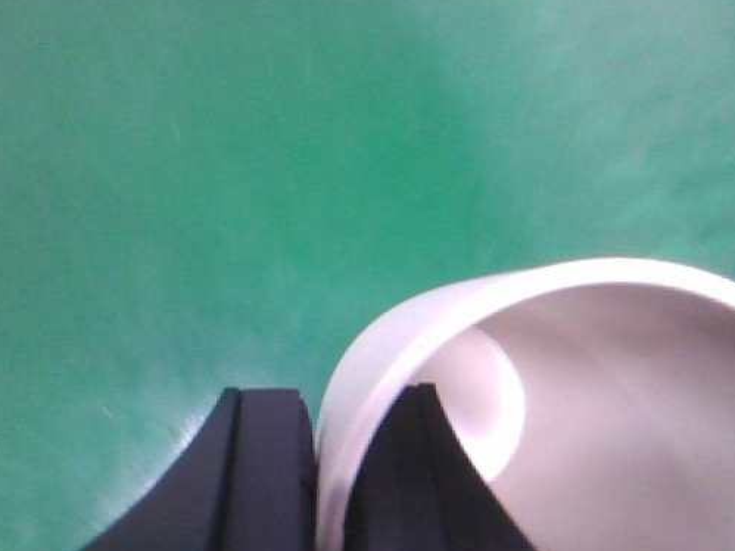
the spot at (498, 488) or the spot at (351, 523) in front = The spot at (351, 523).
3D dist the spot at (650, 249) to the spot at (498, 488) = 16.9 centimetres.
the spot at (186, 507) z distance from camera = 8.0 centimetres.
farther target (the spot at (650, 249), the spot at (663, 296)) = The spot at (650, 249).
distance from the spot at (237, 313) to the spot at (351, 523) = 22.1 centimetres.
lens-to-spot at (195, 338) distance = 29.4 centimetres.
